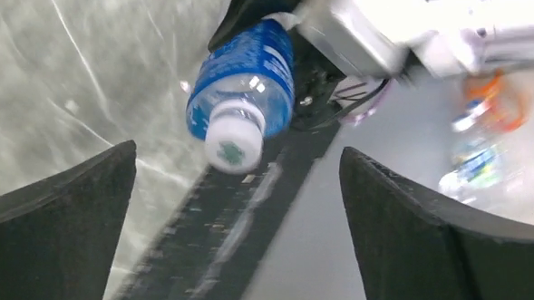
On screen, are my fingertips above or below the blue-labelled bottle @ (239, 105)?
below
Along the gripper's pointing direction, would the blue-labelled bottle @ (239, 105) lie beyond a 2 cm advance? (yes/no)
yes
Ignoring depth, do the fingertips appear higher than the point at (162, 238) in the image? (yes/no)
yes
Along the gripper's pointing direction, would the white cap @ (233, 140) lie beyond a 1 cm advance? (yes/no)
yes
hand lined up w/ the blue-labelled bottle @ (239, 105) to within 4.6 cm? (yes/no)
yes
